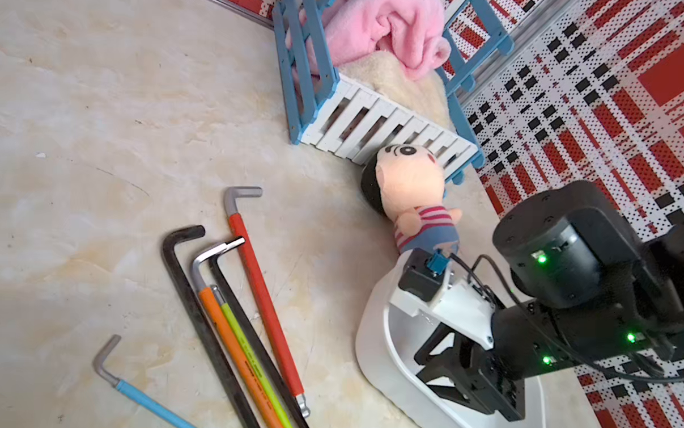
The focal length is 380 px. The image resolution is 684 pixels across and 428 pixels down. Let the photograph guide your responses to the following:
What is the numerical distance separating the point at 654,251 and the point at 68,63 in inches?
20.85

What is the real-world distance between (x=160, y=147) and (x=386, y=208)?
28.9 centimetres

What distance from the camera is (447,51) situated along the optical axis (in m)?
0.650

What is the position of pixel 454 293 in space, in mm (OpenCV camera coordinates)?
(97, 66, 336)

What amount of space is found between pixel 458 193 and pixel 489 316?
46.4cm

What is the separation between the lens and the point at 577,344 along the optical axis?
28.6cm

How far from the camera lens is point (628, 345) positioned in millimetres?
272

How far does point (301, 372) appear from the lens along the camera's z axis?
35.3cm

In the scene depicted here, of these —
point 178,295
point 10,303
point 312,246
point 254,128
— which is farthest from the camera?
point 254,128

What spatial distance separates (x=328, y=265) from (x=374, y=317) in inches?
3.58

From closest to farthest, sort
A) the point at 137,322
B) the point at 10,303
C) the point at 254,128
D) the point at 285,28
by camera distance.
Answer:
the point at 10,303
the point at 137,322
the point at 254,128
the point at 285,28

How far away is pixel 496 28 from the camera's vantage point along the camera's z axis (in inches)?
27.34

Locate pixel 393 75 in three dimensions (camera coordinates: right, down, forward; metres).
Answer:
(0.067, -0.169, 0.538)

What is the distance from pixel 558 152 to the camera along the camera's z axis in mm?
847

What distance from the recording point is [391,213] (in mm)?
525

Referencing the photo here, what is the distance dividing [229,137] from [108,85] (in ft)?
0.439

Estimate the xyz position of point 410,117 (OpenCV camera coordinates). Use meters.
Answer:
(0.090, -0.119, 0.544)

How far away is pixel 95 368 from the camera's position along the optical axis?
247 mm

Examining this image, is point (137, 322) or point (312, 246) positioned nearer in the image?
point (137, 322)

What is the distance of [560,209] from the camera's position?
266mm

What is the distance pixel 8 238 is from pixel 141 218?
0.099 metres

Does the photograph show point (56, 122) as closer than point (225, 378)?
No
